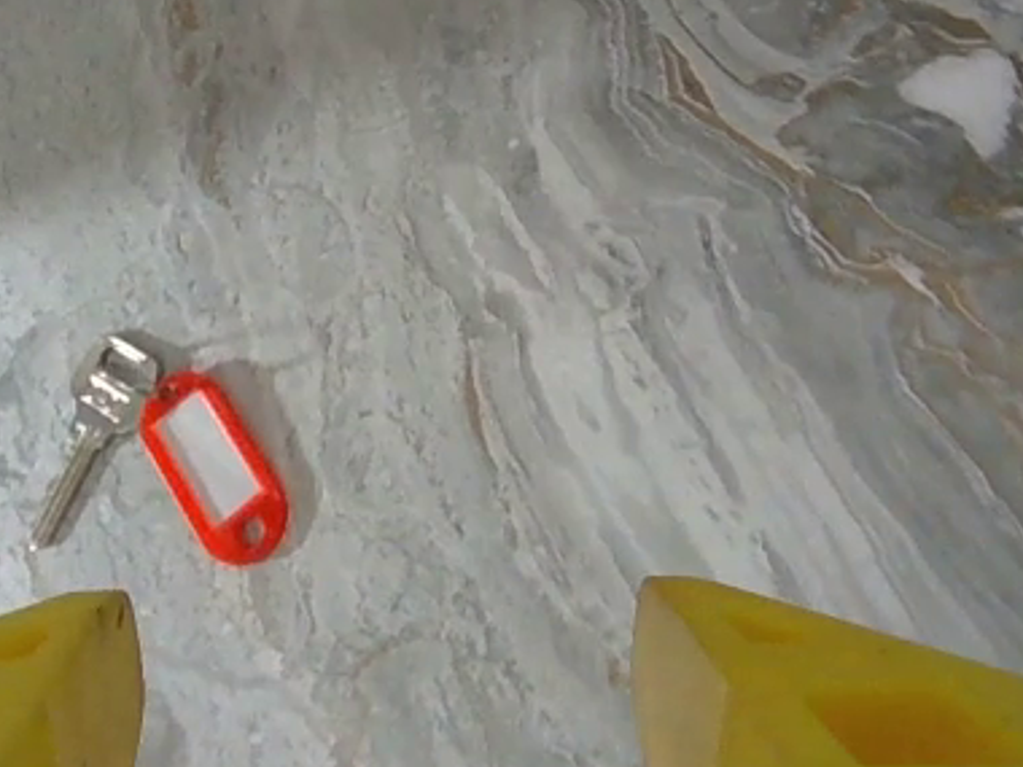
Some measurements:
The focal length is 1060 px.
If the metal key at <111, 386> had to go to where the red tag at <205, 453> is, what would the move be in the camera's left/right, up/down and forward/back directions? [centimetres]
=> Right: 2.6 cm / down: 1.3 cm / back: 1.7 cm
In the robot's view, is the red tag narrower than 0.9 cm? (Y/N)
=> N
